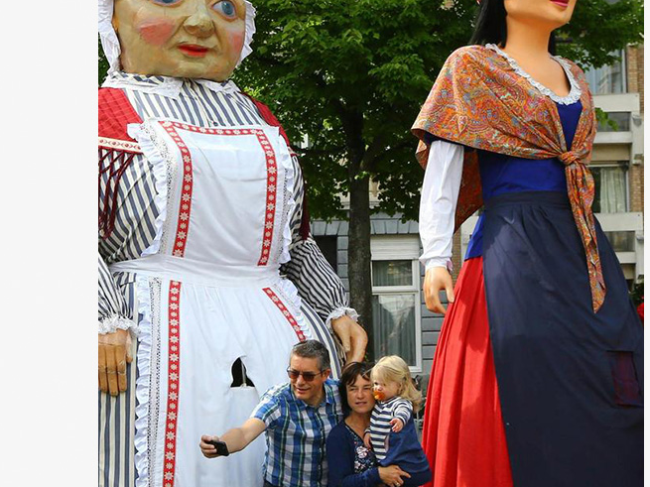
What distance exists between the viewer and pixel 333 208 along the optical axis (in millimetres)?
12713

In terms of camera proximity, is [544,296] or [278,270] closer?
[544,296]

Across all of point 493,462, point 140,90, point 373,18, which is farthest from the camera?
point 373,18

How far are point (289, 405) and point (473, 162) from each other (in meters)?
1.03

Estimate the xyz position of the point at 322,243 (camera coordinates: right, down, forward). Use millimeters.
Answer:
(-41, 0, 19138)

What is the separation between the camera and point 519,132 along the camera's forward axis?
441 cm

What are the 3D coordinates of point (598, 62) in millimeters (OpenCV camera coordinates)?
(2415, -1593, 12042)

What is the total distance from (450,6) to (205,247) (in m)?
7.30

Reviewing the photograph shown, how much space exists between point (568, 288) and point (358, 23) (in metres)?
6.72

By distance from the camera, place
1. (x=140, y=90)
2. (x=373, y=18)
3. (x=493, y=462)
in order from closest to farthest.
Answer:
(x=493, y=462) → (x=140, y=90) → (x=373, y=18)

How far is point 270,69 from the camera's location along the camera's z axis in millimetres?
11468

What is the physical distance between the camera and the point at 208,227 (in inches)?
190

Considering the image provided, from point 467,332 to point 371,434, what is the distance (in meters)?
0.51

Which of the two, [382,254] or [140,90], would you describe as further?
[382,254]

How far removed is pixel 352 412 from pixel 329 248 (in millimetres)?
14455

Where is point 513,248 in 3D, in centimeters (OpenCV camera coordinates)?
(60, 2, 434)

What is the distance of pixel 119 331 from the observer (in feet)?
15.0

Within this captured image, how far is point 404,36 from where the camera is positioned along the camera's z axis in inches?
426

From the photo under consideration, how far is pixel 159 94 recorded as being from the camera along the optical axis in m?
5.05

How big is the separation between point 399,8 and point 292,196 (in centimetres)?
617

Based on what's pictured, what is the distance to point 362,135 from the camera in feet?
38.1

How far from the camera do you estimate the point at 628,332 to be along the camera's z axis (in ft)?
14.0

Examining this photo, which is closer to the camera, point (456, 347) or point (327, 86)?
point (456, 347)
